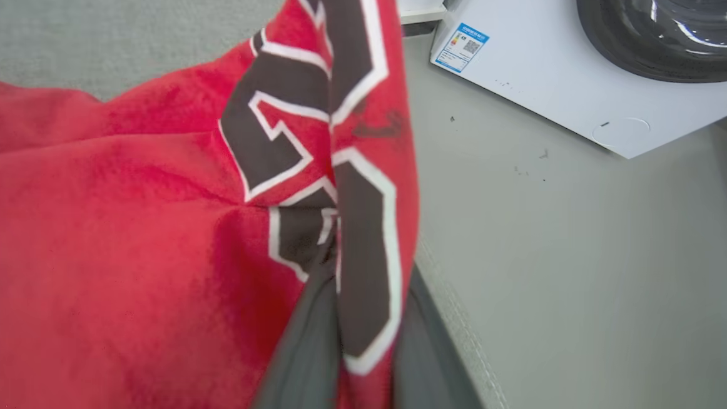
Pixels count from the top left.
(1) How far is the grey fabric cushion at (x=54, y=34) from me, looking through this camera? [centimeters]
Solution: 13.5
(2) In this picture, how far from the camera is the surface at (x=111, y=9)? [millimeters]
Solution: 153
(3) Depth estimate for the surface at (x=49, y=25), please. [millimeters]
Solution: 136
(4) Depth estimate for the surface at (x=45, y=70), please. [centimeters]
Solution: 12.7
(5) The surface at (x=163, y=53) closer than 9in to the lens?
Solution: Yes.
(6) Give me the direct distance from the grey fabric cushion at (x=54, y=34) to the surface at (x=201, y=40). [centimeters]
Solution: 6.6
